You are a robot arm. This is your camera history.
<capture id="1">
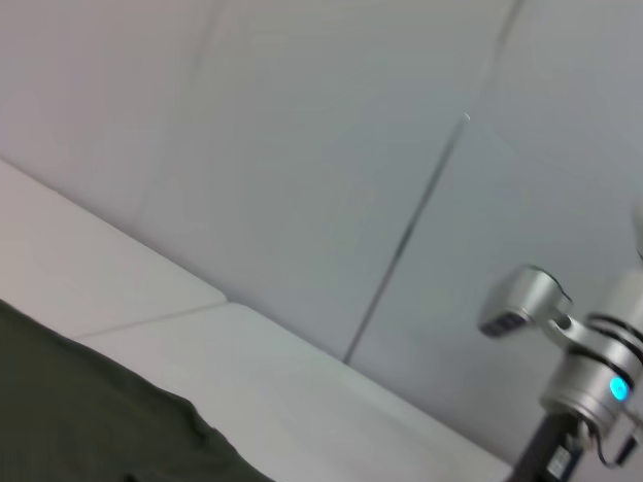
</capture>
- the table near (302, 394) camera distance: 68 centimeters
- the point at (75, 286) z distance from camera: 68 centimeters
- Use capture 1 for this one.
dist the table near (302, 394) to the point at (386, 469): 12 centimeters
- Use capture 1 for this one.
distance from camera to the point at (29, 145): 98 centimeters
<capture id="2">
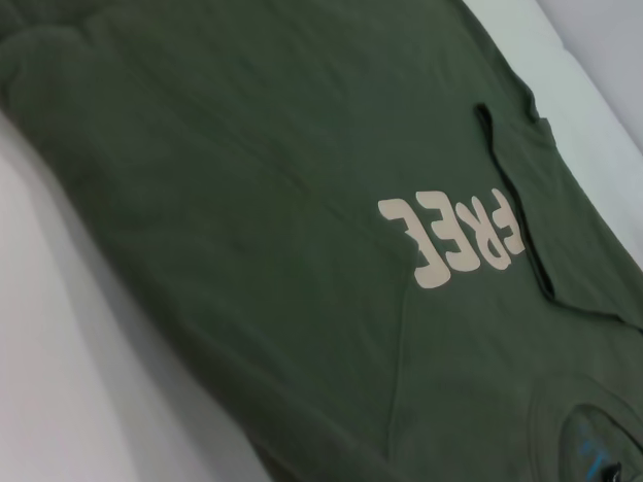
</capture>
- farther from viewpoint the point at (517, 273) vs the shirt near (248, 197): the point at (517, 273)
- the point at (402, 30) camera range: 48 centimeters
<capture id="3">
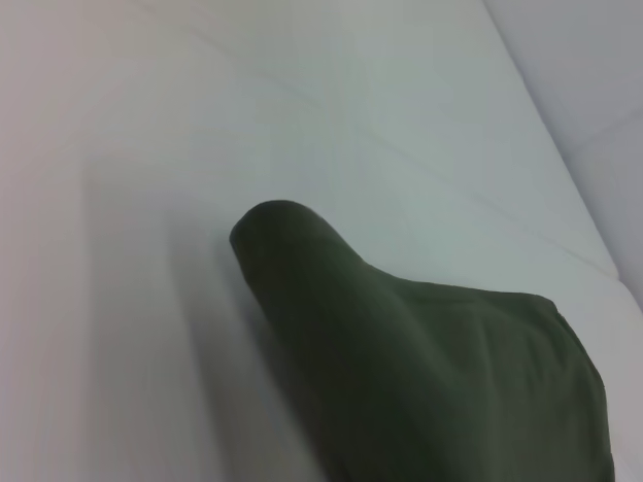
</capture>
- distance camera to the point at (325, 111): 39 centimeters
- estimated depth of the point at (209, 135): 29 centimeters
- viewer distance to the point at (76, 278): 20 centimeters
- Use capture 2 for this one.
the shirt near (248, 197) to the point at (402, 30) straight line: 28 centimeters
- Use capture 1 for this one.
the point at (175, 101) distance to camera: 90 centimeters
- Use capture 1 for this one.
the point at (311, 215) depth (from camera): 85 centimeters
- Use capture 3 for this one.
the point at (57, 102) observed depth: 23 centimeters
